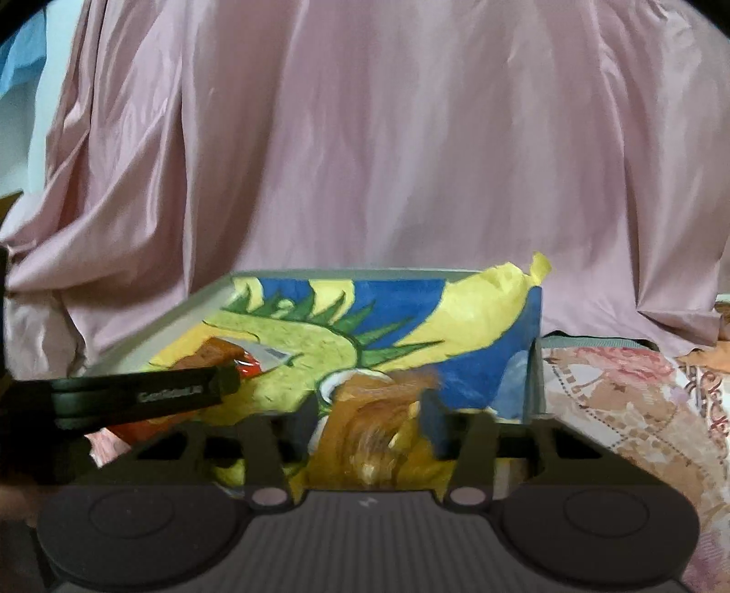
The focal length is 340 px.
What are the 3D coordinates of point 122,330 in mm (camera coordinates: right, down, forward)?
(-335, 19, 366)

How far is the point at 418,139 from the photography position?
32.1 centimetres

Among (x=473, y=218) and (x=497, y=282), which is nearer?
(x=497, y=282)

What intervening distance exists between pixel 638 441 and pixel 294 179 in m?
0.452

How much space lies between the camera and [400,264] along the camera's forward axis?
40.5cm

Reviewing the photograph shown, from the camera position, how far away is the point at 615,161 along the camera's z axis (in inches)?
12.52

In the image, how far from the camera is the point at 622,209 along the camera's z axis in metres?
0.343

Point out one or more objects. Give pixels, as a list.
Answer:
- orange packet (218, 353)
- golden-brown snack packet (378, 410)

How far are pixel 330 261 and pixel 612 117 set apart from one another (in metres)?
0.436

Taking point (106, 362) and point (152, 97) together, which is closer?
point (106, 362)

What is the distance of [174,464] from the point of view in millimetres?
59

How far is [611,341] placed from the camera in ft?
0.718

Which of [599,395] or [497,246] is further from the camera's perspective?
[497,246]

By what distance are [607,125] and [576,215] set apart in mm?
139

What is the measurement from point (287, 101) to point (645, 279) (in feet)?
1.750

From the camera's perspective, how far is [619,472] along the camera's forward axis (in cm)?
5.2

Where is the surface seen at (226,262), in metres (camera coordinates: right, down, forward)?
(-0.206, -0.077, 0.450)

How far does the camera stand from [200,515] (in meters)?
0.046
